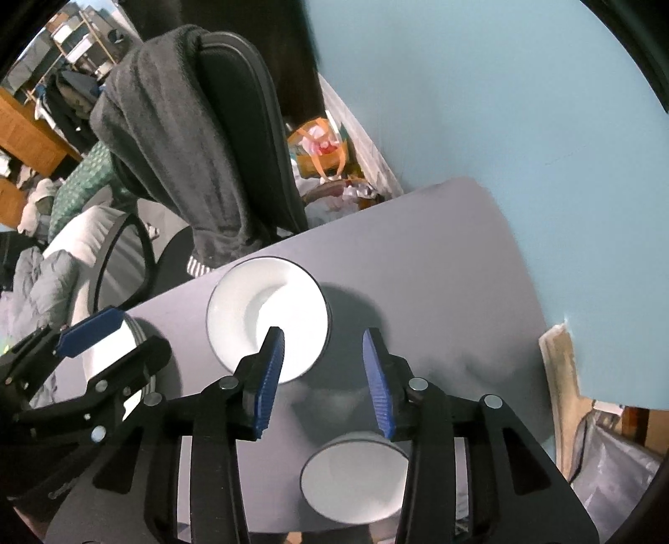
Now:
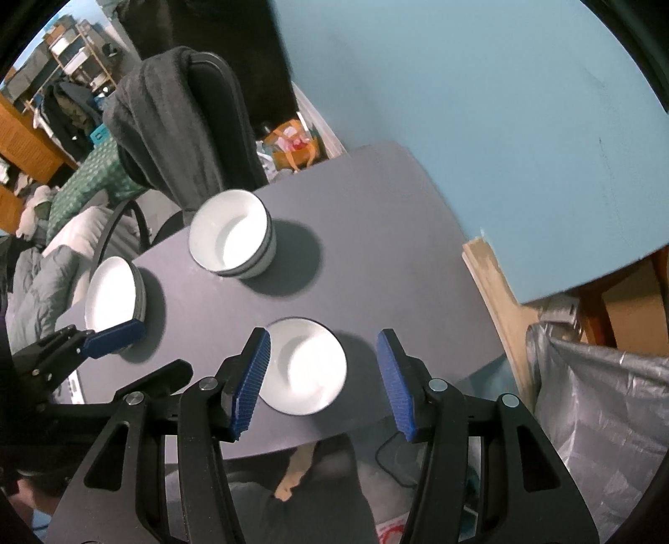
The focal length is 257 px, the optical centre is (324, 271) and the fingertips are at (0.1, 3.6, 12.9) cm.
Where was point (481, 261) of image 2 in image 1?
[559, 355]
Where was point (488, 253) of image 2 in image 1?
[568, 346]
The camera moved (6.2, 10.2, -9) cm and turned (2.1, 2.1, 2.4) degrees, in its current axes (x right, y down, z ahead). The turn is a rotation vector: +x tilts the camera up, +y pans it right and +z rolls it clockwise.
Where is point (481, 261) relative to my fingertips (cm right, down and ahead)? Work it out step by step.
Match in image 1: (559, 355)
Lens distortion: too large to triangulate
Estimated depth ≈ 28.2 cm
Right of the camera ≈ 19.9 cm
Down from the camera ≈ -1.3 cm
From the fingertips = (right, down, depth) − fingertips = (19.9, -1.3, 28.2) − (0.1, 3.6, 12.9) = (19.8, -4.9, 15.3) cm
Is that point where the fingertips would close? no
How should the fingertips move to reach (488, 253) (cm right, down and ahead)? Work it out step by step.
Match in image 1: (568, 346)
Lens distortion: too large to triangulate
Estimated depth ≈ 28.1 cm
Right of the camera ≈ 21.0 cm
Down from the camera ≈ -2.3 cm
From the fingertips = (right, down, depth) − fingertips = (21.0, -2.3, 28.1) − (0.1, 3.6, 12.9) = (20.9, -5.9, 15.2) cm
Is that point where the fingertips would close? no
